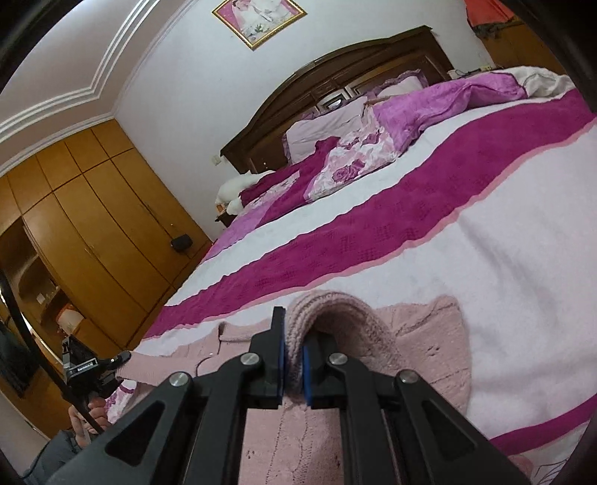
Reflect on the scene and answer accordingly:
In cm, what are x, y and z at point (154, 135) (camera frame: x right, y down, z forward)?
(-147.4, -132.3, 195.7)

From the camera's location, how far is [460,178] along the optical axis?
0.688 ft

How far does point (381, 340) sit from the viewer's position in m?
0.11

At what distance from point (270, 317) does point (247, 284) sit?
0.16m

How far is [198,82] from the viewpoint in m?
1.53

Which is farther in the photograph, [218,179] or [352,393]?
[218,179]

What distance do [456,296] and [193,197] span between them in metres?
2.60

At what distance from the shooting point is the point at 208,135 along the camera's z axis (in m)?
1.86

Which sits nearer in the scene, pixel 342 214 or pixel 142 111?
pixel 342 214

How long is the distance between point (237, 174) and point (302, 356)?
2.17 m

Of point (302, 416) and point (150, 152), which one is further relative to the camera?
point (150, 152)

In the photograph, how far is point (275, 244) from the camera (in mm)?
535

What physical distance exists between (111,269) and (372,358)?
2164 mm

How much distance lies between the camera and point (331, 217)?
0.44 metres

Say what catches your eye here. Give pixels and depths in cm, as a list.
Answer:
- fuzzy pink sweater (429,335): 13.1 cm
- wooden wardrobe (93,224): 150.9 cm
- dark wooden headboard (336,70): 124.2 cm

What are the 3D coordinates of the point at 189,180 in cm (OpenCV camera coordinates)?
(-106.4, -80.6, 223.1)

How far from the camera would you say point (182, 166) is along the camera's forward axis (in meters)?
2.14

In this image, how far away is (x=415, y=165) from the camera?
0.35m
